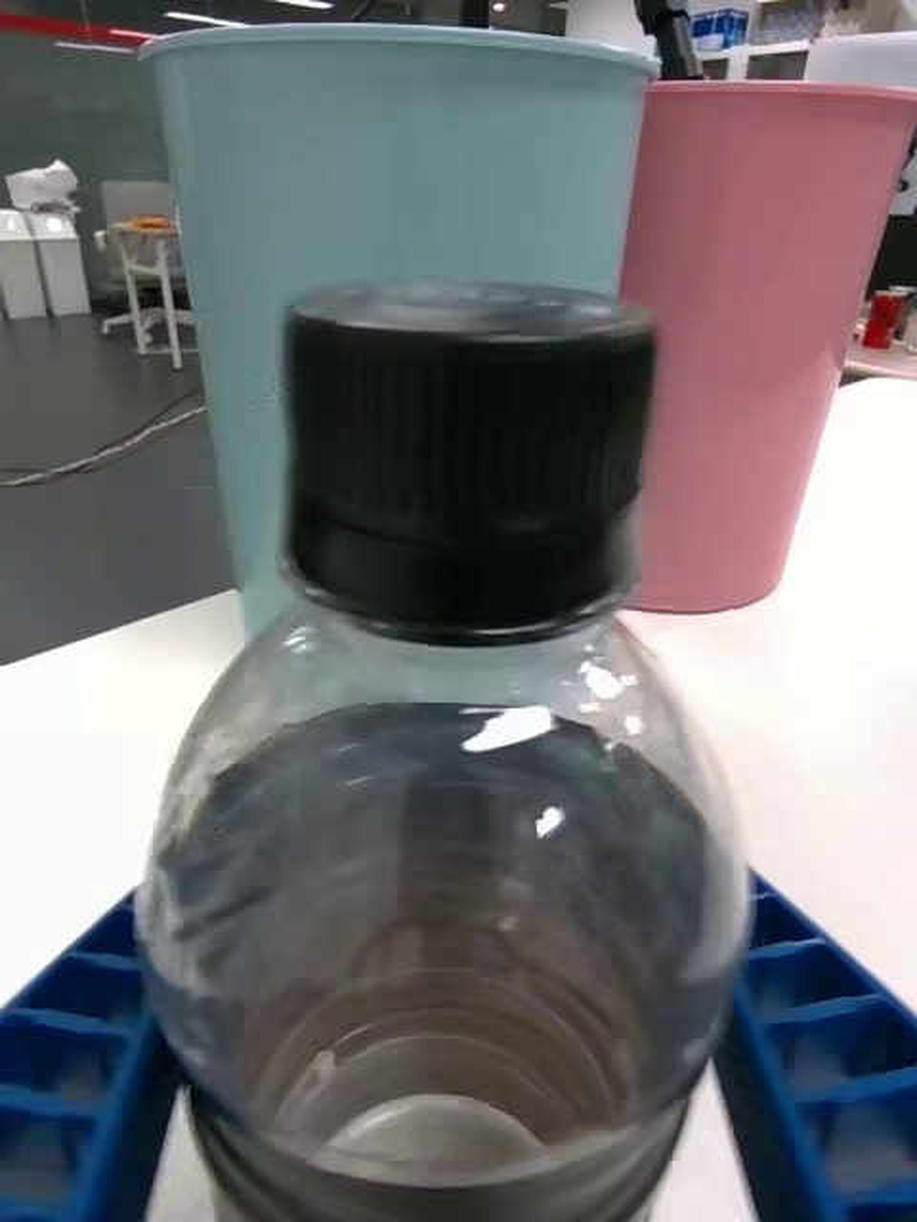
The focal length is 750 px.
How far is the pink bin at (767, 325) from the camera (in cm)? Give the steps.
Actual size ≈ 22.2 cm
Opposite edges: (714, 612), (784, 82)
Size in the image = √((784 - 714)² + (612 - 82)²) = 535 px
Distance = focal length × actual size / size in the image = 750 × 22.2 / 535 = 31.1 cm
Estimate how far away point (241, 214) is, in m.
0.209
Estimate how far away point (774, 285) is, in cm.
29.5
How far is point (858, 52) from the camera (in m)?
4.959
